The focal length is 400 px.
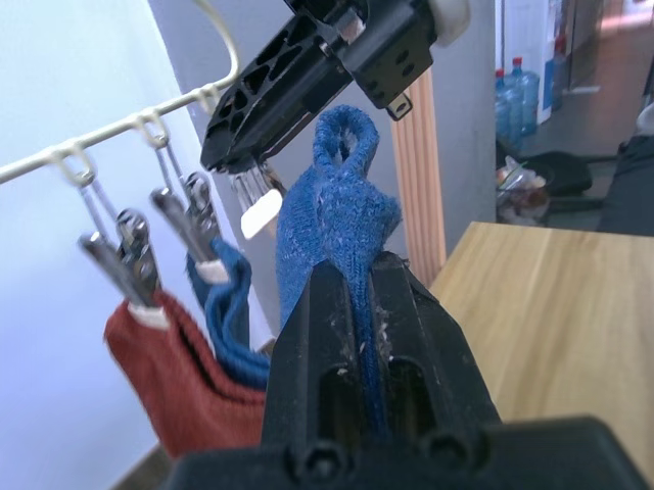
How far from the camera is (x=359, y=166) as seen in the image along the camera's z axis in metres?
0.112

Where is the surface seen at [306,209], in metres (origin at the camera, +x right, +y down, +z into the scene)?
(-0.007, -0.010, 0.115)

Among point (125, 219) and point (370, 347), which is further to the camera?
point (125, 219)

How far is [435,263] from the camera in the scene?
1.564 feet

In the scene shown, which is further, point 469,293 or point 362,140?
point 469,293

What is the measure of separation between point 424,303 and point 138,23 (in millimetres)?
953

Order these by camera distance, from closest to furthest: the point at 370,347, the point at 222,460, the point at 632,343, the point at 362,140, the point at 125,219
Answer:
the point at 222,460, the point at 370,347, the point at 362,140, the point at 125,219, the point at 632,343

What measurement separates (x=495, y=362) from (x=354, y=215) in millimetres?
342

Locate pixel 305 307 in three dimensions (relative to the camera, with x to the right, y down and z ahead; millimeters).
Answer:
(-5, 12, 76)

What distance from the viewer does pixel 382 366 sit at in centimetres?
6.5

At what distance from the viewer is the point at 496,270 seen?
0.491m

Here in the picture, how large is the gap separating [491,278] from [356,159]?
415 mm

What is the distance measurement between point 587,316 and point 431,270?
0.166 meters

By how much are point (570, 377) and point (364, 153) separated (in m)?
0.345

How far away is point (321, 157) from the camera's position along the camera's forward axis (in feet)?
0.406

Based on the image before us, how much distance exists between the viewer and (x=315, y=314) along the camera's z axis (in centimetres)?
7.4

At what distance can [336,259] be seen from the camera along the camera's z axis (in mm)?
88

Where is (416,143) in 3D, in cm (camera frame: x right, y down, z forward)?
(9.3, -10.7, 42.8)

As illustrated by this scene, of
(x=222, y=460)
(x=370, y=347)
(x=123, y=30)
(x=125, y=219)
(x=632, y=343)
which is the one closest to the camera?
(x=222, y=460)

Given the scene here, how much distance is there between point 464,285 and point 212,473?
18.09 inches

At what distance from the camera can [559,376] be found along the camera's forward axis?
35.5 centimetres

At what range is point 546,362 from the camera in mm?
370
